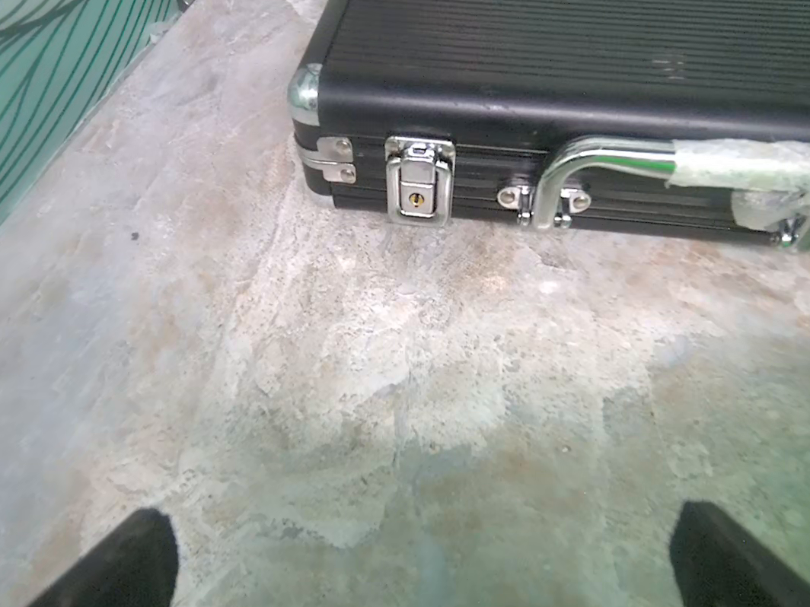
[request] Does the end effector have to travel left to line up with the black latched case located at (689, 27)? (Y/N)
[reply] N
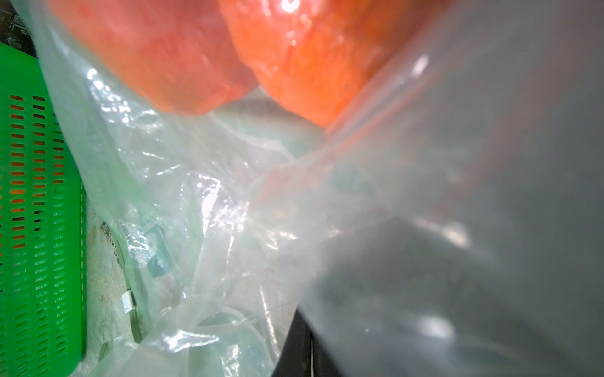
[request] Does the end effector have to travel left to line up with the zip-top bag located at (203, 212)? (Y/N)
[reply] Y
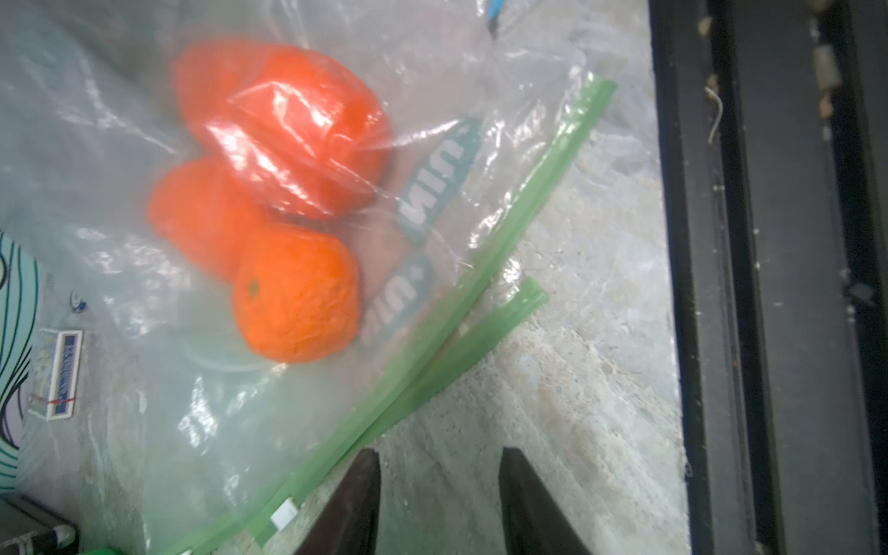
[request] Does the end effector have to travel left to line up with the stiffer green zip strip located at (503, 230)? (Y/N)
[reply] N
